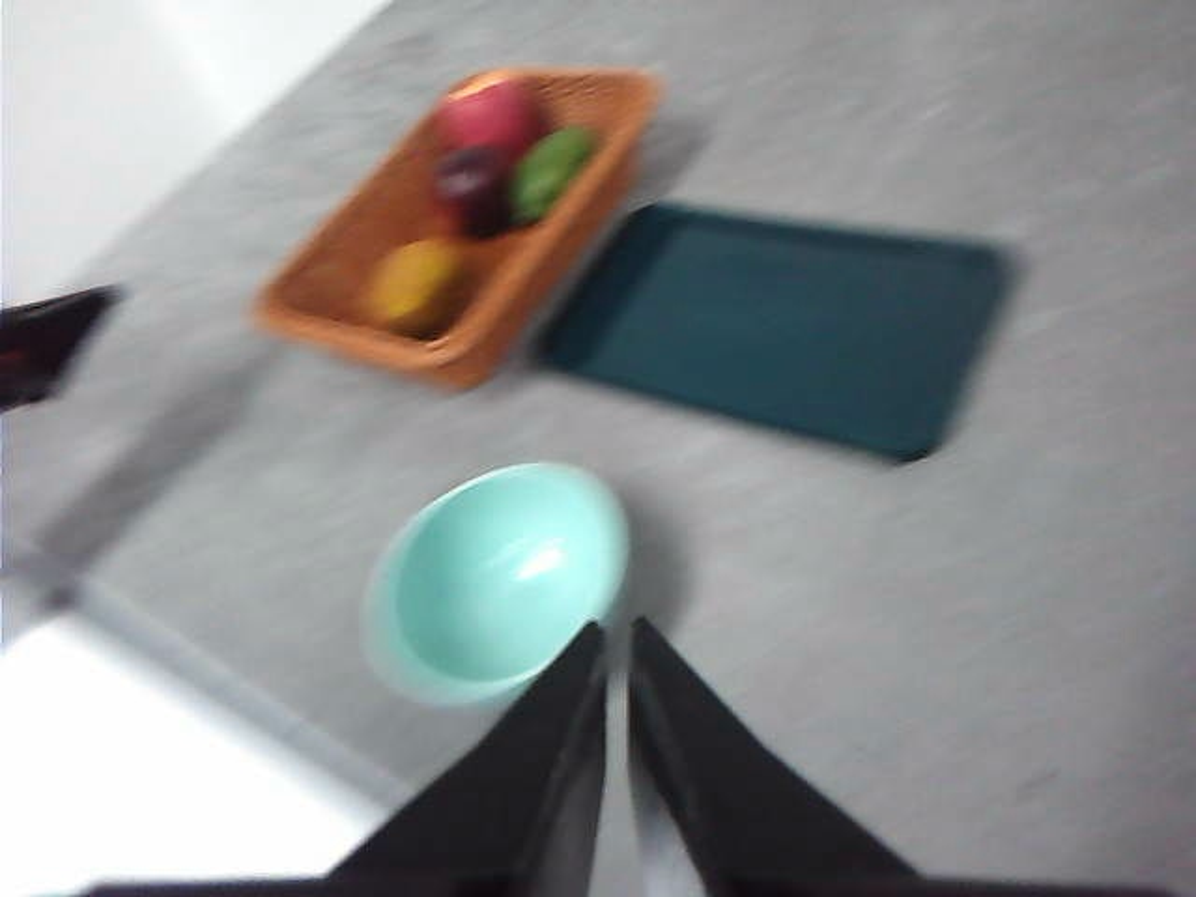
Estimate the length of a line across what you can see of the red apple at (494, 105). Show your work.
Physical size ~ 5.5 cm
Edge pixels: (483, 144), (504, 76)
Apparent size = sqrt((504 - 483)**2 + (144 - 76)**2) = 71 px
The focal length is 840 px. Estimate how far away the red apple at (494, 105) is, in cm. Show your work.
Depth = focal length * physical size / apparent size = 840 * 5.5 / 71 = 65.1 cm
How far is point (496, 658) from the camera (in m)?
0.418
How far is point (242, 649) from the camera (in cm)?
48.3
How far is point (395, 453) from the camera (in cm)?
54.6
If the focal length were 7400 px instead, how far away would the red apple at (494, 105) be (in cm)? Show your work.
Depth = focal length * physical size / apparent size = 7400 * 5.5 / 71 = 573.2 cm
